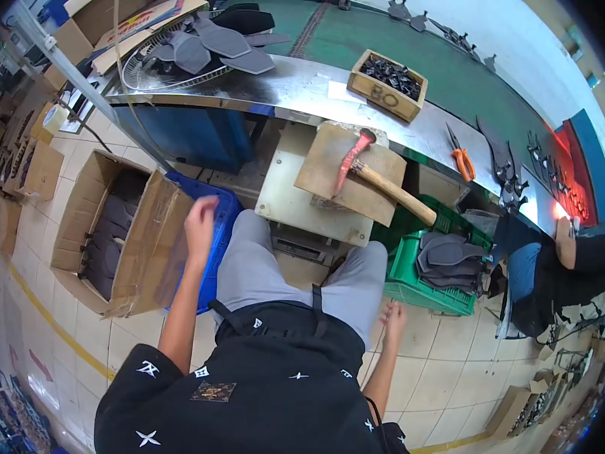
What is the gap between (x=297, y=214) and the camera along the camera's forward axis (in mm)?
544

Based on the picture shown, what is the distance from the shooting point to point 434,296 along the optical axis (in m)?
0.641

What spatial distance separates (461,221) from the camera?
690 mm

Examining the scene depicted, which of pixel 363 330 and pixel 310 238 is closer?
pixel 363 330

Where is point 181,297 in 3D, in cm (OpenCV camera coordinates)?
(-22.7, 13.3, 38.0)

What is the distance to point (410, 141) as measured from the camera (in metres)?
0.481

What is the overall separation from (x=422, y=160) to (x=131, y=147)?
5.706 ft

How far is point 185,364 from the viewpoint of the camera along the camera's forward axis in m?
0.340

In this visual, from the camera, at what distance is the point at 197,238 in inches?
17.09

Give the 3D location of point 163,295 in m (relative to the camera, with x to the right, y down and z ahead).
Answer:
(-0.513, 0.255, 0.725)

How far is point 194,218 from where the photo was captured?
448mm

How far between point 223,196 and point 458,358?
5.746 ft

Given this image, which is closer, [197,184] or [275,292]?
[275,292]

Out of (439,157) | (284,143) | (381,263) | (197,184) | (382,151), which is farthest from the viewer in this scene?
(197,184)

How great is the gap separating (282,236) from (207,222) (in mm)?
625

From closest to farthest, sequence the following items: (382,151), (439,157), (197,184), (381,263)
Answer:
(382,151)
(439,157)
(381,263)
(197,184)

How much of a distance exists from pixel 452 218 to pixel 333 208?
0.477 m

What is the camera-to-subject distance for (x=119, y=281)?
436mm

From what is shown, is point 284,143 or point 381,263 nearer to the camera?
point 284,143

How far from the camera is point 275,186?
0.553 metres

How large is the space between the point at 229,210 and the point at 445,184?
1.429 meters

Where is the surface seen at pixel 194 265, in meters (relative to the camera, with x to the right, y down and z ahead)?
(-0.211, 0.074, 0.416)

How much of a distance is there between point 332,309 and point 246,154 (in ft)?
2.720
